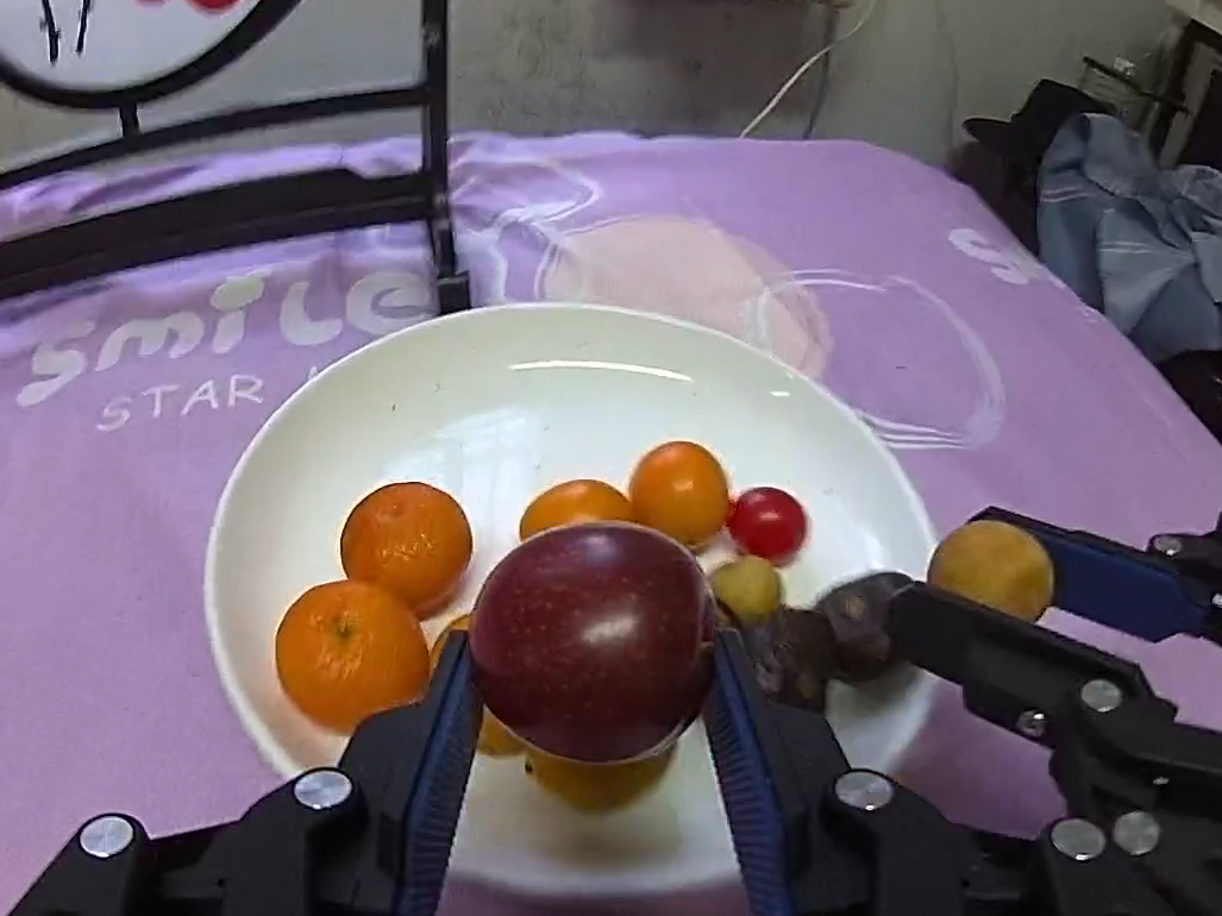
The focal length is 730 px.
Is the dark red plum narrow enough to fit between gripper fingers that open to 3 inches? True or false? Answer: True.
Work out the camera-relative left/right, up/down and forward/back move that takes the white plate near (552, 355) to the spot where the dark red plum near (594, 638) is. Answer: 0.7 inches right, 3.0 inches down, 9.2 inches back.
